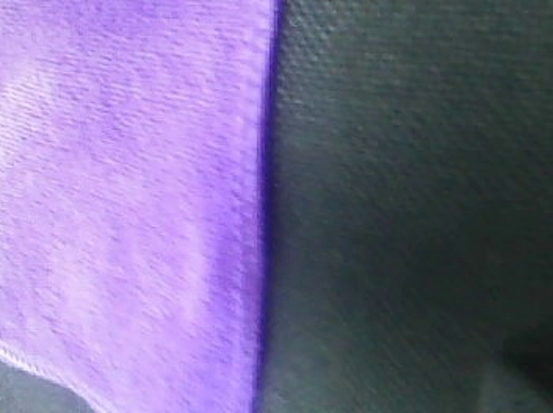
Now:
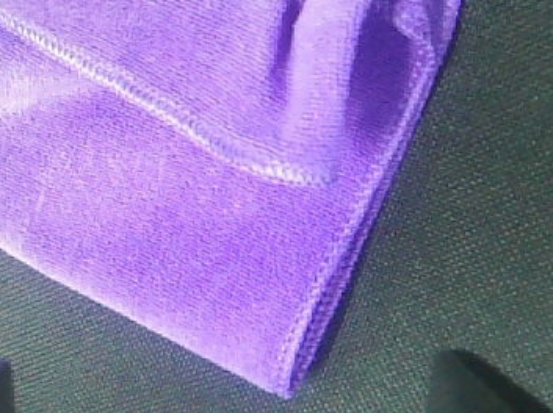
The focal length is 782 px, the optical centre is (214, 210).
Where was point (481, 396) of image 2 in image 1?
on the gripper
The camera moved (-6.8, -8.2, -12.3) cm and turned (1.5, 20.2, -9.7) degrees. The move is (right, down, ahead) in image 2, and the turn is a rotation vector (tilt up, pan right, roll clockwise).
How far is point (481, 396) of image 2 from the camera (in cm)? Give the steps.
In image 1: it moves with the camera, so can't triangulate
Depth by eye ≈ 10.0 cm
